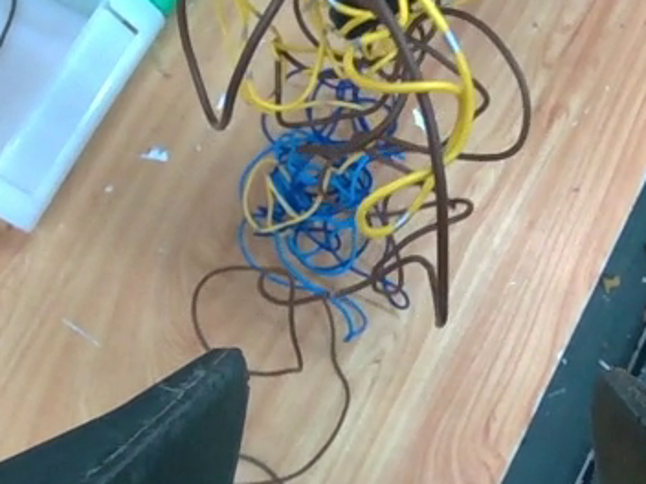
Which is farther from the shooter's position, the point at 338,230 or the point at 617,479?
the point at 338,230

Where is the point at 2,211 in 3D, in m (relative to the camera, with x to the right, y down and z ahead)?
(-0.137, -0.013, 0.363)

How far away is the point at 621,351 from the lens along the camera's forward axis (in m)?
0.387

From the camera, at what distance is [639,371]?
0.384 m

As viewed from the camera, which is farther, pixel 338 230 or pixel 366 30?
pixel 338 230

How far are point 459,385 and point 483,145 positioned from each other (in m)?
0.124

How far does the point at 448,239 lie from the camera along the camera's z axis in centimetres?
39.4

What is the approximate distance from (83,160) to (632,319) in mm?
287

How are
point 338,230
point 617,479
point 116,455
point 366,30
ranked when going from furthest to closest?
point 338,230
point 366,30
point 617,479
point 116,455

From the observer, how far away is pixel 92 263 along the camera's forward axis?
1.307ft

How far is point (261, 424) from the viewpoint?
38.0cm

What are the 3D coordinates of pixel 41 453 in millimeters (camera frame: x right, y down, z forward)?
(-33, 25, 98)

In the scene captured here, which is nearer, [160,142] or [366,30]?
[366,30]

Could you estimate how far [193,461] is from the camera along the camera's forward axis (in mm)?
119

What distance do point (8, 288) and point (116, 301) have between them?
0.168ft

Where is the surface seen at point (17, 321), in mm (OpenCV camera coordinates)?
(-143, 38, 393)

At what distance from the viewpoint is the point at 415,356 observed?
0.385 meters

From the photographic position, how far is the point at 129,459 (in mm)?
96

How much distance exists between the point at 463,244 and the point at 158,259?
5.91 inches

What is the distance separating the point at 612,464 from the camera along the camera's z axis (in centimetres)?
12.1

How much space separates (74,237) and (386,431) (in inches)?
7.01

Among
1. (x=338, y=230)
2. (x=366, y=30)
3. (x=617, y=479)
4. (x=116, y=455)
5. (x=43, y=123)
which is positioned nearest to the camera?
(x=116, y=455)

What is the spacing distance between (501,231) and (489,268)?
20 millimetres
